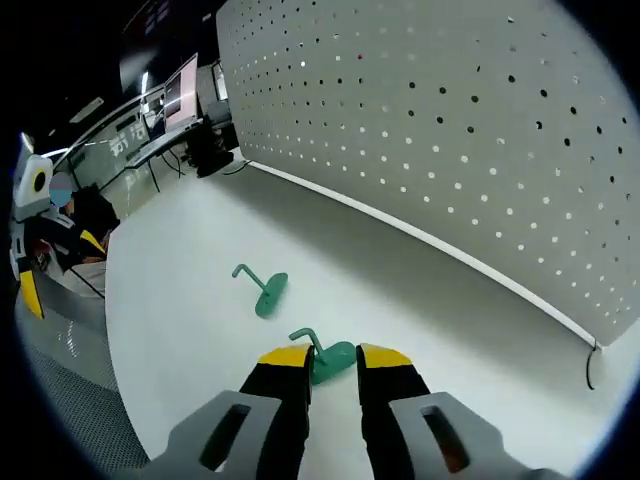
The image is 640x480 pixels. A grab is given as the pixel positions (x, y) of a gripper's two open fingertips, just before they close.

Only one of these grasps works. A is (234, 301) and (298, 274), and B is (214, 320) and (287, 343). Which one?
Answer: A

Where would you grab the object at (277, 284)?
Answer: [[253, 269], [286, 316]]

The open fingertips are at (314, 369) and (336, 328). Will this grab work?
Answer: No

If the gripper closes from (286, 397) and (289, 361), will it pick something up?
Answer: No

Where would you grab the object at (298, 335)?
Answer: [[300, 355], [304, 321]]

